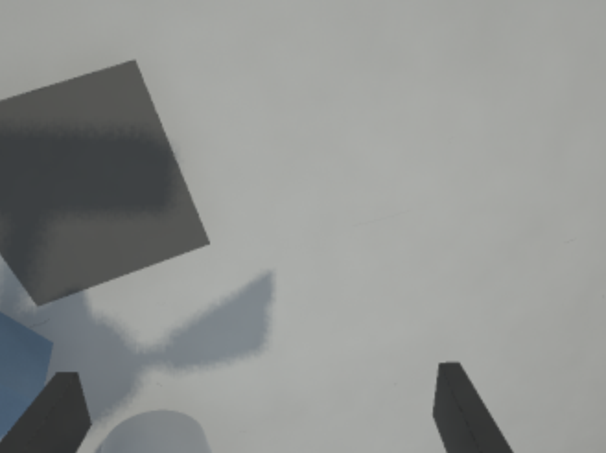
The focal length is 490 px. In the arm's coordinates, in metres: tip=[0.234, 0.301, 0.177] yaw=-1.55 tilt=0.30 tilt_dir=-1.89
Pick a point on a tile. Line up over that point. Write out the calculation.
Tile: pixel (70, 181)
Spot straight below the gripper: (199, 206)
Error right in the picture ≈ -0.048 m
Error up in the picture ≈ 0.019 m
Picture right, in the arm's axes = (cos(yaw), sin(yaw)) = (cos(-1.55), sin(-1.55)) = (0.021, -1.000)
Picture up, in the arm's axes = (-sin(yaw), cos(yaw)) = (1.000, 0.021)
Move = error right * picture right + error up * picture up = -0.048 * (0.021, -1.000) + 0.019 * (1.000, 0.021) = (0.018, 0.048) m
New position = tip + move = (0.234, 0.301) + (0.018, 0.048) = (0.252, 0.349) m
Length of the move = sqrt(0.018^2 + 0.048^2) = 0.051 m
Already lined up (within 0.02 m)? 0.051 >= 0.02, so no
